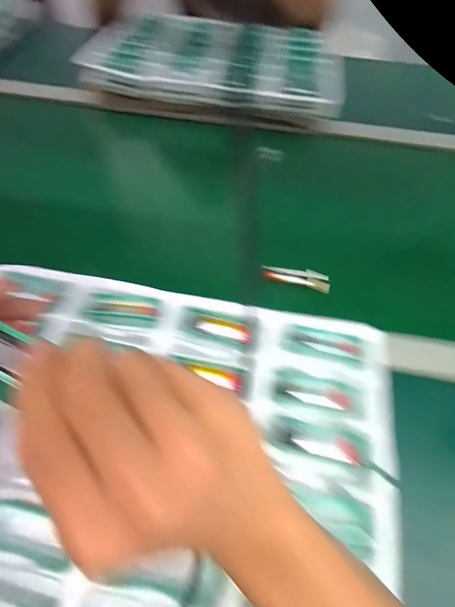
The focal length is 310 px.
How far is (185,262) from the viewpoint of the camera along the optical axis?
0.891 m

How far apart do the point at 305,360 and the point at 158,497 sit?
0.251 meters

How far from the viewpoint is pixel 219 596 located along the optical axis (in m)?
0.224

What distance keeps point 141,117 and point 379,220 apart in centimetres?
53.7

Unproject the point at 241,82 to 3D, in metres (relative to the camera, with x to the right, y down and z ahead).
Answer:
(0.027, -0.411, 0.585)

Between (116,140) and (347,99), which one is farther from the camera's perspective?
(347,99)

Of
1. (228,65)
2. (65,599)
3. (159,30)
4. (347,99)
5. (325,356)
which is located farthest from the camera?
(347,99)

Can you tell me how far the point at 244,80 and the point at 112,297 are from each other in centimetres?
49.6

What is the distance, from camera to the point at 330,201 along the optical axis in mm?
647

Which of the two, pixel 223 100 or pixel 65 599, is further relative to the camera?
pixel 223 100

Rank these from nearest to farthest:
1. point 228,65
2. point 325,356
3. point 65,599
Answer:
point 65,599
point 325,356
point 228,65

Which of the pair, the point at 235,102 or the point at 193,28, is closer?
the point at 235,102

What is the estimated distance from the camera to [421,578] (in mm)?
360

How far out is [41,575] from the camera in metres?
0.233

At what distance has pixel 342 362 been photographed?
33.0 cm

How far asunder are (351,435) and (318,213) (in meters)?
0.486

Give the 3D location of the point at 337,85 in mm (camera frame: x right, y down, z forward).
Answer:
(191, -377, 542)

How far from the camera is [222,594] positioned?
8.84 inches

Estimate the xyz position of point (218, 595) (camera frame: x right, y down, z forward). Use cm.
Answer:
(-0.6, 20.8, 22.4)

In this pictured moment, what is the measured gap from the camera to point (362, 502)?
0.851ft

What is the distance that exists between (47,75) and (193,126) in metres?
0.433

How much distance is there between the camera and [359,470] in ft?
0.881

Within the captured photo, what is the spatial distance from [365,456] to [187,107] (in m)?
0.647
